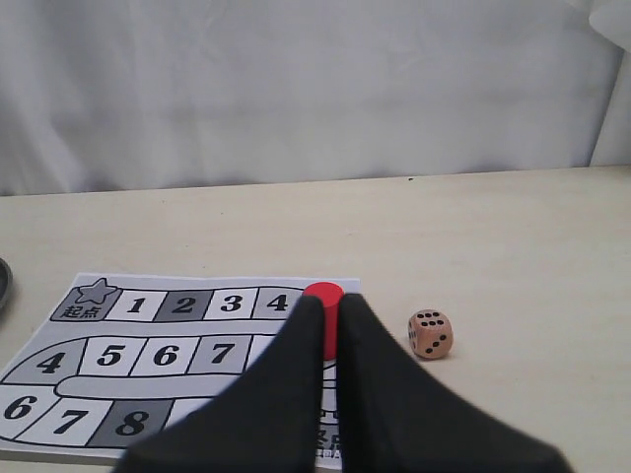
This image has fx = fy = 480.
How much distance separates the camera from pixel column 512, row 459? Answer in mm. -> Maybe 52 mm.
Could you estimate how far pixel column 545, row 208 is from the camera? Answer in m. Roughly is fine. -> Depth: 0.62 m.
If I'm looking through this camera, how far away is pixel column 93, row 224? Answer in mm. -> It's about 636 mm away.
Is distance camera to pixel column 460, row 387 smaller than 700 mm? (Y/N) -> Y
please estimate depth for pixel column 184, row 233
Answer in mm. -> The camera is 603 mm from pixel column 184, row 233.
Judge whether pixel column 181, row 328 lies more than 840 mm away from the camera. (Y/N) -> N
